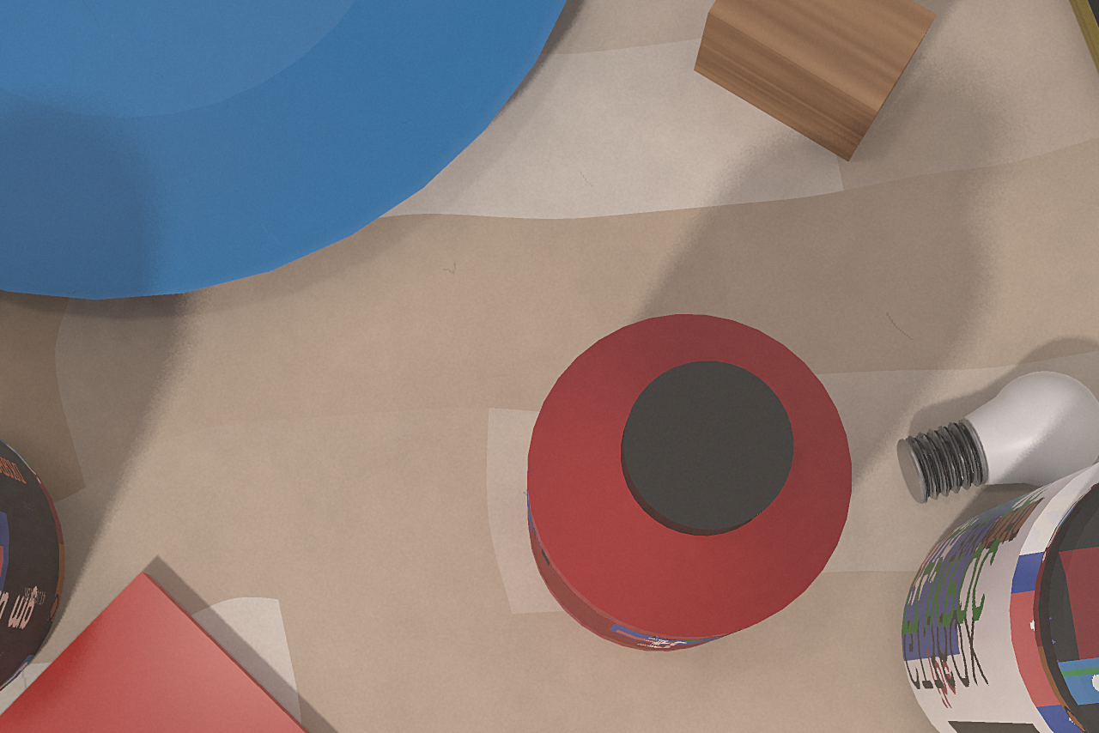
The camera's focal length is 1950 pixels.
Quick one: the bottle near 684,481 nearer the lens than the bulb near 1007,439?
yes
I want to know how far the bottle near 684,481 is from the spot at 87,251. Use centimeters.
19.3
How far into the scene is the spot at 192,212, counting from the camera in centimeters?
47.8
